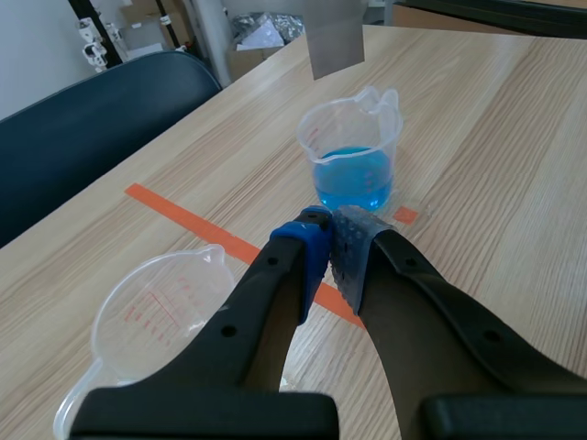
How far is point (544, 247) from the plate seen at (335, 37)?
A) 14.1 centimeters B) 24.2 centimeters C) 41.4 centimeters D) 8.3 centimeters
B
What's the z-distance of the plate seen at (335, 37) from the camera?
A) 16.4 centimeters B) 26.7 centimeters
B
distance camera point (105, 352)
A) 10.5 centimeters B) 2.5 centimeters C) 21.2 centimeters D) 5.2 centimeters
C
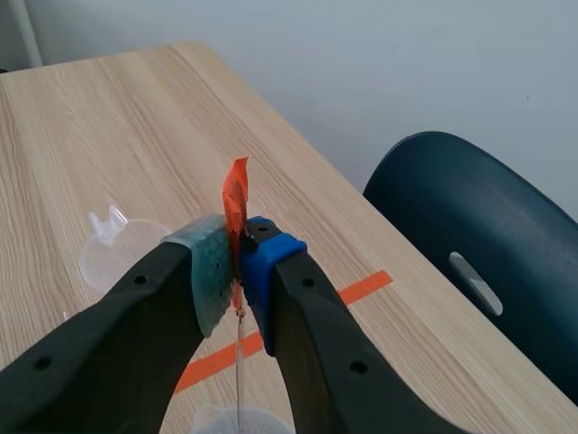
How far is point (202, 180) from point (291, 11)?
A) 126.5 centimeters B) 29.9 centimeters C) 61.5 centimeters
C
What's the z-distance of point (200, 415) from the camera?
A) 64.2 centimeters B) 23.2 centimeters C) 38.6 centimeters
C
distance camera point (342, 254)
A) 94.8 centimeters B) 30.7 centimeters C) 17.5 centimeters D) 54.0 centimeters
D
